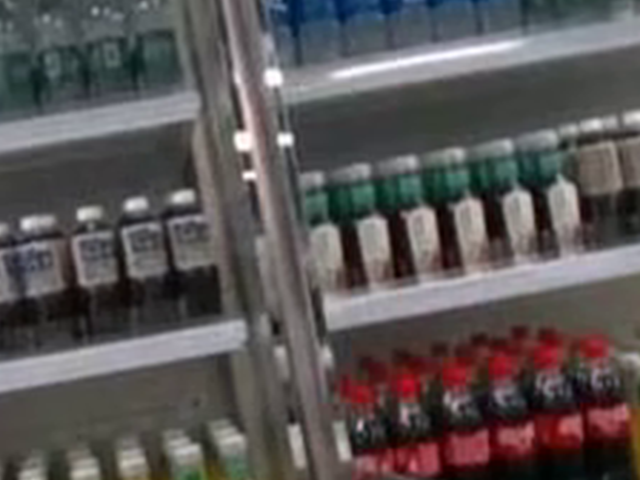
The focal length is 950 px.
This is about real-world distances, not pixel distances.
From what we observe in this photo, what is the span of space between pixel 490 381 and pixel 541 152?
1.146 ft

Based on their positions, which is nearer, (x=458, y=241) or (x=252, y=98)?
(x=252, y=98)

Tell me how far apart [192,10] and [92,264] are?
388 millimetres

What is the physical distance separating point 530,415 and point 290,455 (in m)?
0.39

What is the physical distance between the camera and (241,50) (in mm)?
1244

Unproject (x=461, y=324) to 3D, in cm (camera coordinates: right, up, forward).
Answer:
(23.5, -14.7, 172.5)

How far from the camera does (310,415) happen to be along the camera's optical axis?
1.22 metres

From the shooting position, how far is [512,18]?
1.55m

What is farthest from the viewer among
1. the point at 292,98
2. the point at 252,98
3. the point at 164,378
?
the point at 164,378

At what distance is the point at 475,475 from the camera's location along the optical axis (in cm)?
139.0

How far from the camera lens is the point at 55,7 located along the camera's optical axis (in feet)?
4.47

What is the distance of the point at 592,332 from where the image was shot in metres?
1.81

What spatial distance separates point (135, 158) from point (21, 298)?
0.35m

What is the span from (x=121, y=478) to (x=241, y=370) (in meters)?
0.40

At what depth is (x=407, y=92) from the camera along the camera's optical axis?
5.096ft

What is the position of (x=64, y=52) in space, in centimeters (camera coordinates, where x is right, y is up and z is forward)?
(-37.5, 27.5, 134.7)

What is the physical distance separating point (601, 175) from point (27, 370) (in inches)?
35.05

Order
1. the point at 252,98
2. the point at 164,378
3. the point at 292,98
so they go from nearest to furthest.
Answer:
the point at 252,98 < the point at 292,98 < the point at 164,378

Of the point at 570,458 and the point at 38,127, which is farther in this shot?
the point at 570,458

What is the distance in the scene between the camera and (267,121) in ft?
4.06

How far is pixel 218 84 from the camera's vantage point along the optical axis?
1301 millimetres

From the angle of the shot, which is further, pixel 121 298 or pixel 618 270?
pixel 618 270

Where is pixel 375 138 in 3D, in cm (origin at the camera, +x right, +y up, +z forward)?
(8.9, 17.8, 172.6)
